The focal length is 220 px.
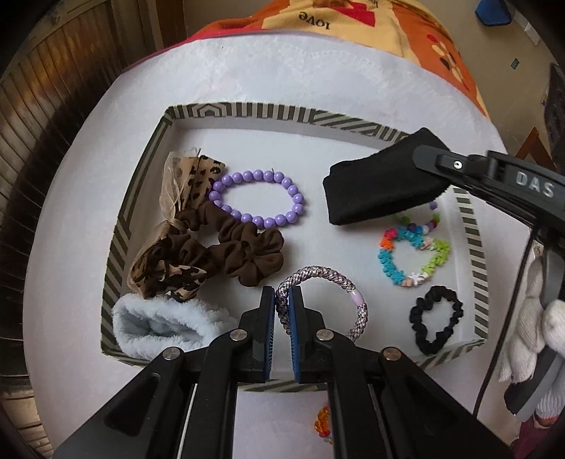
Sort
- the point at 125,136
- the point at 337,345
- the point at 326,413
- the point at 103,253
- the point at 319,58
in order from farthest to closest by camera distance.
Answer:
the point at 319,58 → the point at 125,136 → the point at 103,253 → the point at 326,413 → the point at 337,345

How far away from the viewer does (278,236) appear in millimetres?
153

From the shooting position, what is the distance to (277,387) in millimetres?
107

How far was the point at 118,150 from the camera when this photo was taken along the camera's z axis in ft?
0.606

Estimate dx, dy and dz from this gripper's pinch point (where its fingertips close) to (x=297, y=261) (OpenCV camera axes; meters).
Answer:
(0.012, -0.015, 0.037)

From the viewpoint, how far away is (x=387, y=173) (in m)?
0.140

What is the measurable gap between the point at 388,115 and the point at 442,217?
0.142 metres

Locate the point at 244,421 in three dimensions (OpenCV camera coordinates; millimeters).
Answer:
(-30, 144, 121)

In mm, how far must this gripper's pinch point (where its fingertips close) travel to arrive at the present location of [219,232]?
60

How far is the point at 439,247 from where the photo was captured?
18.2 cm

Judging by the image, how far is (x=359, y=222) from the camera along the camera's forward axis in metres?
0.185

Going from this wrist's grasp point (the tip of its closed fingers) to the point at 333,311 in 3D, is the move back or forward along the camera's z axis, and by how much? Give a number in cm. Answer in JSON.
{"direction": "forward", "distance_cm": 2.7}

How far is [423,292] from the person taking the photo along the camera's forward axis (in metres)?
0.170

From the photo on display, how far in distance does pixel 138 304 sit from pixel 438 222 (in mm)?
281

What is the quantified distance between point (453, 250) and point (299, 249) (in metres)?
0.183

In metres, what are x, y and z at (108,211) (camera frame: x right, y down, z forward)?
(-0.171, -0.025, 0.163)

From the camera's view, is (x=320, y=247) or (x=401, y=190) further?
(x=320, y=247)

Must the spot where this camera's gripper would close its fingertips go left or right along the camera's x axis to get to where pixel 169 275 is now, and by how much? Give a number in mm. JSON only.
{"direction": "left", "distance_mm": 64}

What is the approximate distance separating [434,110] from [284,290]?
33.4cm

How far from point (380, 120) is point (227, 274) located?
0.794 feet

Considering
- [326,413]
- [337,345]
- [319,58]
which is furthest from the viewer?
[319,58]

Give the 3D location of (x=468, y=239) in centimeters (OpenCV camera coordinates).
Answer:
(20.5, 0.3, 17.5)

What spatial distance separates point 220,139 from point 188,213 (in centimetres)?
9.7

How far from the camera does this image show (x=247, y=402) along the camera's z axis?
127 millimetres

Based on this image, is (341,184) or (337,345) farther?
(341,184)

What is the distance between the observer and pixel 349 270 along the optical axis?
17.0 centimetres
